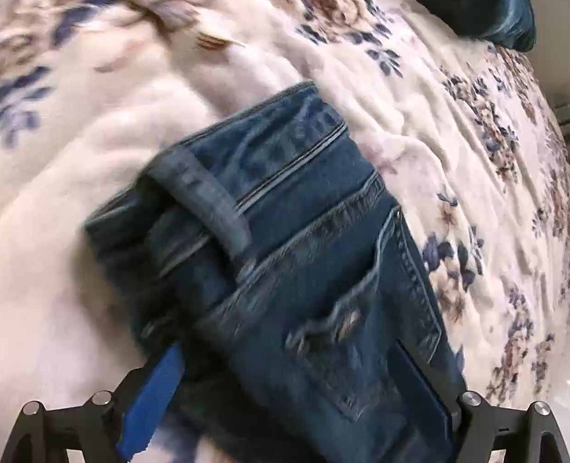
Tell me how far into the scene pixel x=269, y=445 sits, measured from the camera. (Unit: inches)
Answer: It's 5.6 in away.
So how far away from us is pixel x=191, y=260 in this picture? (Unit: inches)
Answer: 4.6 in.
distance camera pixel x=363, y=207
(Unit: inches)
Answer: The camera is 6.5 in from pixel x=363, y=207.
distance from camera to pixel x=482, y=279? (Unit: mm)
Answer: That's 277 mm.
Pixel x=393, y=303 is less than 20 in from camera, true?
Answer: yes
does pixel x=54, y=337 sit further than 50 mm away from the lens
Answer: yes
